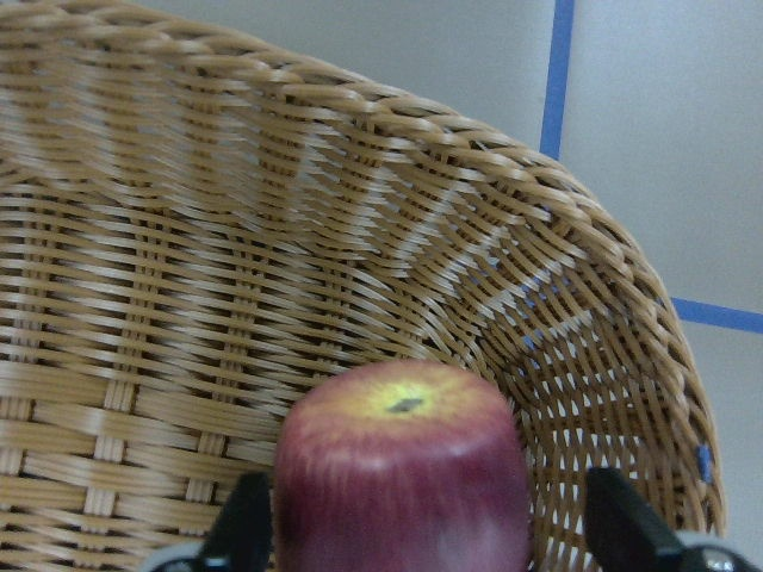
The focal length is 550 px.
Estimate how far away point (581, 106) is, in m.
0.261
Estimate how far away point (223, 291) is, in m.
0.202
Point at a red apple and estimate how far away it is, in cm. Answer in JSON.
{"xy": [401, 473], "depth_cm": 16.3}
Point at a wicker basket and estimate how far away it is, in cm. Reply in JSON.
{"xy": [240, 221], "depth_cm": 20.6}
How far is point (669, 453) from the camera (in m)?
0.187
